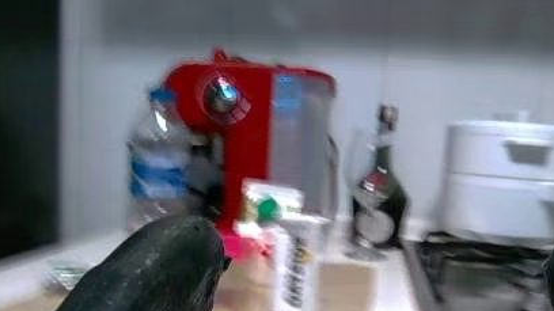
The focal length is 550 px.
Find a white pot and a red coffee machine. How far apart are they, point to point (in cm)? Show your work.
White pot: pixel (485, 148), depth ≈ 78.0 cm
Red coffee machine: pixel (258, 117), depth ≈ 78.6 cm
Gap in the image plane ≈ 33.0 cm
Depth gap = 78.6 - 78.0 = 0.6 cm
Total distance = sqrt(gap in the image plane^2 + depth gap^2) = sqrt(33.0^2 + 0.6^2) = 33.0 cm
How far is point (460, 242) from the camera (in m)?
0.810
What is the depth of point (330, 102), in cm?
84.6
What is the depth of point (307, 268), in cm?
49.9
